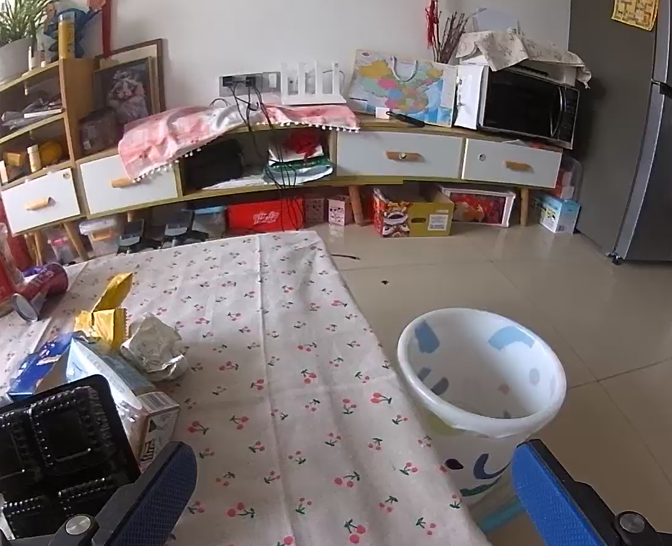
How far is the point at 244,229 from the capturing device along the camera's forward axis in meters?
1.402

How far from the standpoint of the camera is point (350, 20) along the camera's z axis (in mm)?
1282

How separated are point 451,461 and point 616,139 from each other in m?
1.567

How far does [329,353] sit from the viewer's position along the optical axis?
36.3cm

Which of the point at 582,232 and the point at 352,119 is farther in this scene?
the point at 582,232

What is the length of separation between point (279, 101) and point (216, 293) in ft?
3.513

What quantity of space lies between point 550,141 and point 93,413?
166.9 centimetres

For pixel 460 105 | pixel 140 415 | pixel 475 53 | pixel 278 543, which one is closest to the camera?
pixel 278 543

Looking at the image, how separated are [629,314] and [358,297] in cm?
92.4

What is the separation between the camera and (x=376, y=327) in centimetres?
92.0

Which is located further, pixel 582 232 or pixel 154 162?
pixel 582 232

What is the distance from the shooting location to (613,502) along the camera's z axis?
0.456m

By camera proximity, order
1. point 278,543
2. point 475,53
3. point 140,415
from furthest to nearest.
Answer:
point 475,53, point 140,415, point 278,543

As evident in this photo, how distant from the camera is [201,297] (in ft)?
1.474

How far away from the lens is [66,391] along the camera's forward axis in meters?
0.179

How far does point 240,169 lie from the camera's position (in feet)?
4.391

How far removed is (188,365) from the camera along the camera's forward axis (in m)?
0.344

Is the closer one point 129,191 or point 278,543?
point 278,543

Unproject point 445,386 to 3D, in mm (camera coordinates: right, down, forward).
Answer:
(152, 155, 492)

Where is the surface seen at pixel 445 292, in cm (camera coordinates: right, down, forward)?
(31.4, 5.2, 106.5)

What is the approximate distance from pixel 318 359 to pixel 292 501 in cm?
15.1

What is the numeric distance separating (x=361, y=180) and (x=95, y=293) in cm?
103.8

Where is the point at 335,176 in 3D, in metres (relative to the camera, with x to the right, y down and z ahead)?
(-0.004, -0.345, 1.321)
